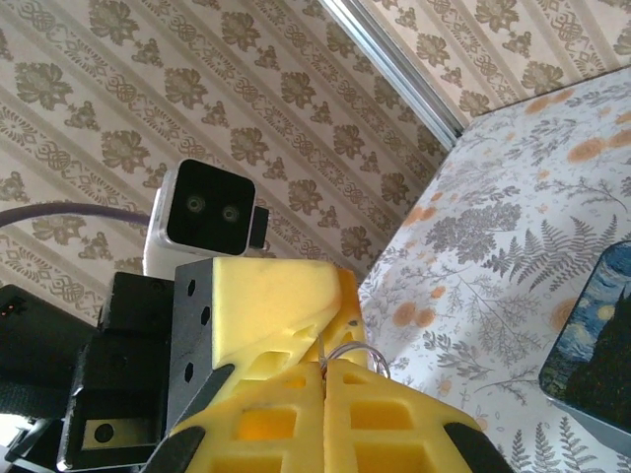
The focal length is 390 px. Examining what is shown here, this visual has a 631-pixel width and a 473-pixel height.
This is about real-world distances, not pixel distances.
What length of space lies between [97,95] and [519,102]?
0.691 meters

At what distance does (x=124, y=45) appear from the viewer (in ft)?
1.932

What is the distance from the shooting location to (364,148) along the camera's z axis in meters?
0.760

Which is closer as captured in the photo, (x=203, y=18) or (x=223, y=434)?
(x=223, y=434)

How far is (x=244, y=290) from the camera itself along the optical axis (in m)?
0.112

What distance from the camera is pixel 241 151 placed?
0.664m

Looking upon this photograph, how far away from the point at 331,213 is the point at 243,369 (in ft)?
2.085

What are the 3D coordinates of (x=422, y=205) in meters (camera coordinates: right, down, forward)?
(0.186, -0.055, 0.687)

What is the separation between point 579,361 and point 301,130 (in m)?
0.574

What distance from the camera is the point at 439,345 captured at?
44.4 centimetres

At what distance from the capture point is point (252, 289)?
0.112 metres

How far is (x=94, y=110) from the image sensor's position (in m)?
0.574

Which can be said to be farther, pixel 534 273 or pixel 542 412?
pixel 534 273

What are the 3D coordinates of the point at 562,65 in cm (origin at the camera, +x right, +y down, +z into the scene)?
(37.2, -26.0, 57.9)

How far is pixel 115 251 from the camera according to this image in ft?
1.935

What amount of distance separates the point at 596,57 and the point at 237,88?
0.548 metres

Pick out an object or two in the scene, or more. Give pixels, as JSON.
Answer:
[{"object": "thin wire key ring", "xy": [357, 358]}]

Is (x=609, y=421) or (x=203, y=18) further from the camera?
(x=203, y=18)
